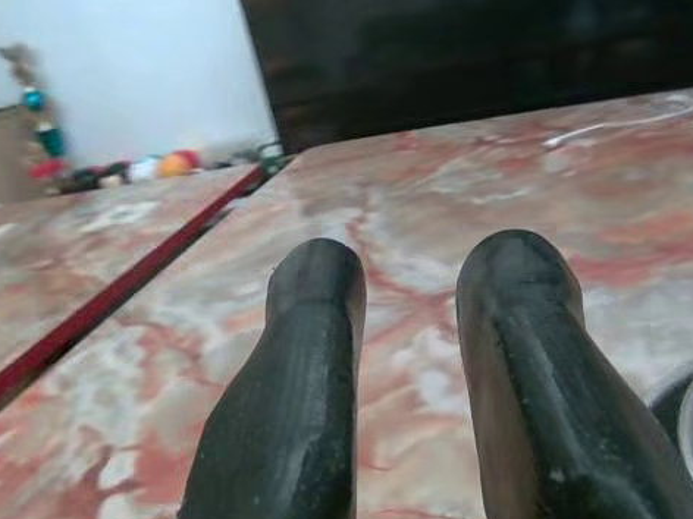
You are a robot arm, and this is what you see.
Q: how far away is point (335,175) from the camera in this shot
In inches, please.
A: 30.5 inches
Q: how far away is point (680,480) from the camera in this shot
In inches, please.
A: 2.4 inches
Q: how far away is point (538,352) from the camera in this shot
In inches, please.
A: 2.8 inches
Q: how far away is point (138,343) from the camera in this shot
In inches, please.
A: 18.4 inches
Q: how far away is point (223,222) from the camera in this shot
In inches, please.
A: 27.6 inches
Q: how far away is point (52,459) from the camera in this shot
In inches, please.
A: 14.1 inches
